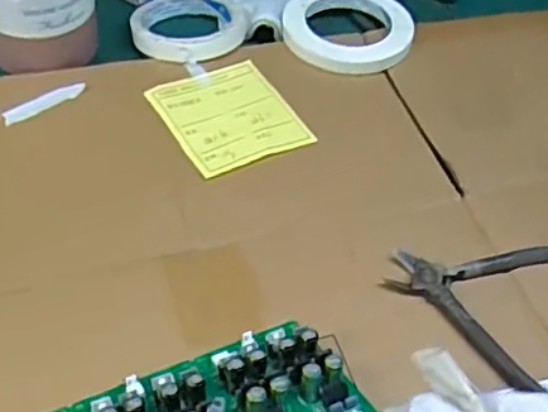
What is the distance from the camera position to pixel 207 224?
50.2 cm

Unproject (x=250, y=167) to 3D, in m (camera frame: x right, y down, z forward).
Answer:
(-0.017, -0.028, 0.535)

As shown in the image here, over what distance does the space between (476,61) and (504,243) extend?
205 mm

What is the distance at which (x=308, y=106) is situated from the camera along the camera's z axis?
0.58 m

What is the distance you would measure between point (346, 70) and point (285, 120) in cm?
9.1

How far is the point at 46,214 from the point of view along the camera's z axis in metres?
0.51

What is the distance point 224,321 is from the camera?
17.70 inches

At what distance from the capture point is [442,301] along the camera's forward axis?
461mm

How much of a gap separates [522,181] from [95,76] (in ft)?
1.11

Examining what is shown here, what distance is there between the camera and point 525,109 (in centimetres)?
60.2

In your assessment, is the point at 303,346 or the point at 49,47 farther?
the point at 49,47

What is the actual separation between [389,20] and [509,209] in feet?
0.71

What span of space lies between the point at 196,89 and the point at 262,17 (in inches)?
3.82

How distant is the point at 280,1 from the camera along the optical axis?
656mm

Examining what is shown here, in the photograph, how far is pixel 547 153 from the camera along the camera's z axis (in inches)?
22.30

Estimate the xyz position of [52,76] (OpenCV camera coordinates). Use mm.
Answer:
(-172, -100, 581)

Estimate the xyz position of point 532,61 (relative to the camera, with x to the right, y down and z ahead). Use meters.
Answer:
(0.226, -0.126, 0.646)

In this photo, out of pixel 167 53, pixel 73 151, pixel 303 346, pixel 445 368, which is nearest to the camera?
pixel 445 368

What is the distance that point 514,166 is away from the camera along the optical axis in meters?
0.56

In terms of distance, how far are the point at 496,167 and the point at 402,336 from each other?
0.580 ft

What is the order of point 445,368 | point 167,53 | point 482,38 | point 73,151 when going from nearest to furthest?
point 445,368, point 73,151, point 167,53, point 482,38

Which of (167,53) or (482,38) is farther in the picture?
(482,38)

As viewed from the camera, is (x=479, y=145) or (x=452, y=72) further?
(x=452, y=72)
